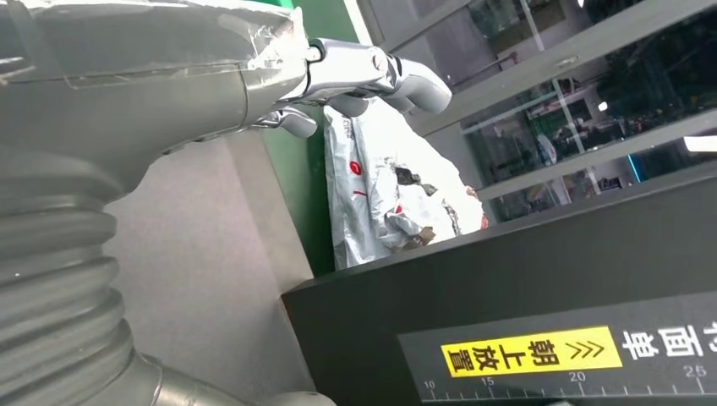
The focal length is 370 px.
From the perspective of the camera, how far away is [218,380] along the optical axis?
212 mm
